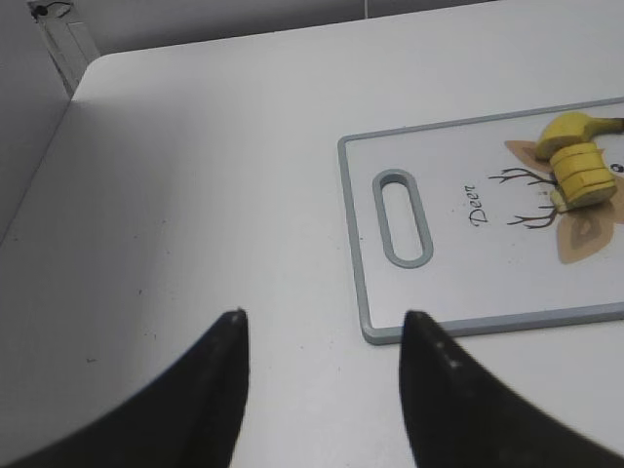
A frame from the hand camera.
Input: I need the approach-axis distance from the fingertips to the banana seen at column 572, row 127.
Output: 32.0 centimeters
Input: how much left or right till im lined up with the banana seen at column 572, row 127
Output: Right 21.9 centimeters
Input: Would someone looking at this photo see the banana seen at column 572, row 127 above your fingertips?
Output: Yes
